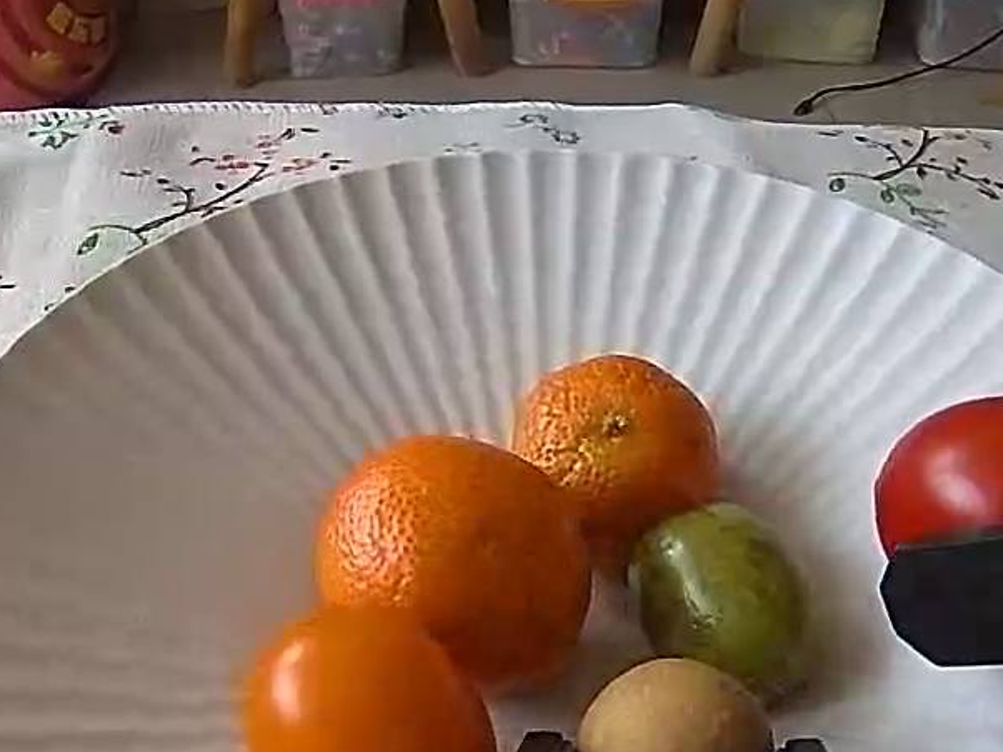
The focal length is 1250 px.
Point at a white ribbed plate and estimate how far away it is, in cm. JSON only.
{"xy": [462, 277], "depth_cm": 24.5}
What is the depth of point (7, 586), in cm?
17.0
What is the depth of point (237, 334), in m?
0.223
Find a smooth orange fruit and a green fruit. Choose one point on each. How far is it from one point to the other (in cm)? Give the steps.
Smooth orange fruit: pixel (370, 719), depth ≈ 15.2 cm
Green fruit: pixel (723, 602), depth ≈ 18.8 cm
Difference in the image plane ≈ 4.7 cm
Depth difference = 18.8 - 15.2 = 3.6 cm
Straight-line distance = sqrt(difference in the image plane^2 + depth difference^2) = sqrt(4.7^2 + 3.6^2) = 5.9 cm
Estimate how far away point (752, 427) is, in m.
0.235
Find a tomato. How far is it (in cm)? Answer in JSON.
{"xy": [995, 474], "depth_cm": 16.8}
